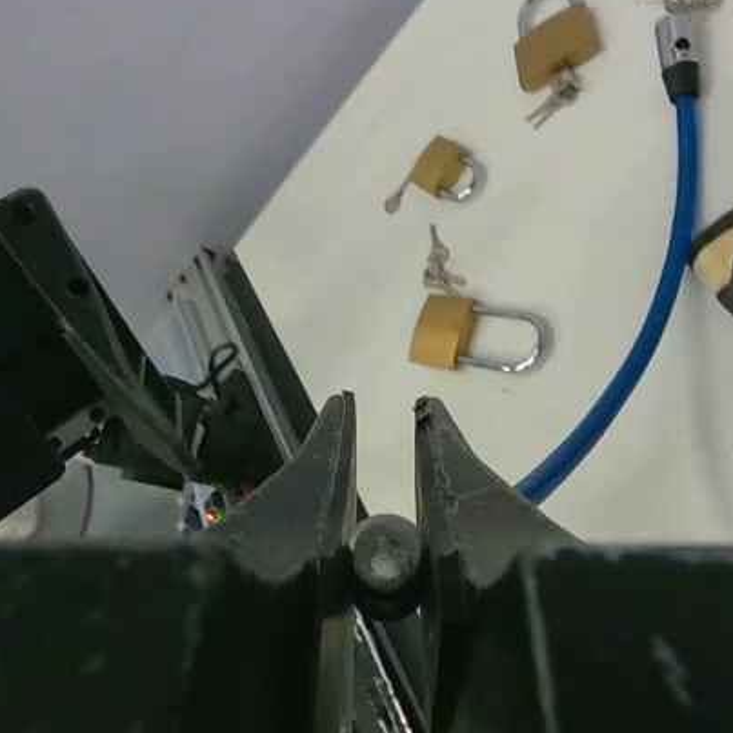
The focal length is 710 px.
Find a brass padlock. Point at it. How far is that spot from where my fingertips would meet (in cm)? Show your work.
Where the fingertips would meet: pixel (391, 410), depth ≈ 14.9 cm
Brass padlock: pixel (446, 326), depth ≈ 54.0 cm
Ahead = object depth - fingertip depth = 54.0 - 14.9 = 39.1 cm
Right of the fingertips ≈ 3.7 cm
Down from the fingertips ≈ -1.9 cm
Total distance = √(ahead² + right² + down²) = √(39.1² + 3.7² + (-1.9)²) = 39.3 cm
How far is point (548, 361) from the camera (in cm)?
49.1
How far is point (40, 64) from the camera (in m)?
0.67
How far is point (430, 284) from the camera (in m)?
0.59
